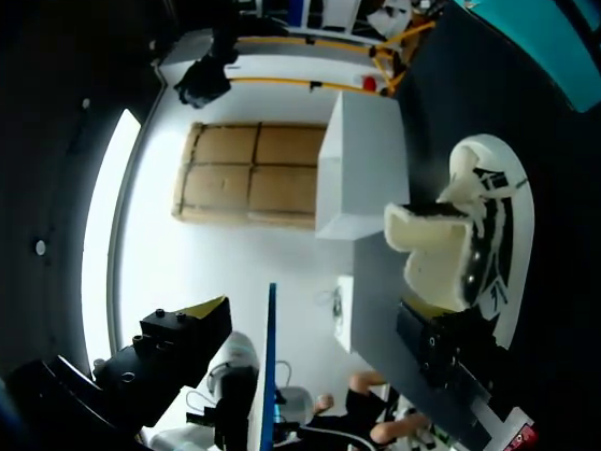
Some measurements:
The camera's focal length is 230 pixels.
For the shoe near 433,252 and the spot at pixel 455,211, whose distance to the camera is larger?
the shoe near 433,252

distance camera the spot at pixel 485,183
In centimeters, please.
approx. 14.8 cm

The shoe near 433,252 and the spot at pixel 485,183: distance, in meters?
approx. 0.090 m

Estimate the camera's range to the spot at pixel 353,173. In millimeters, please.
approx. 403 mm

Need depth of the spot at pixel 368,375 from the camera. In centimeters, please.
approx. 121.9 cm

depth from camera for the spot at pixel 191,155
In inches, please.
approx. 62.8 in

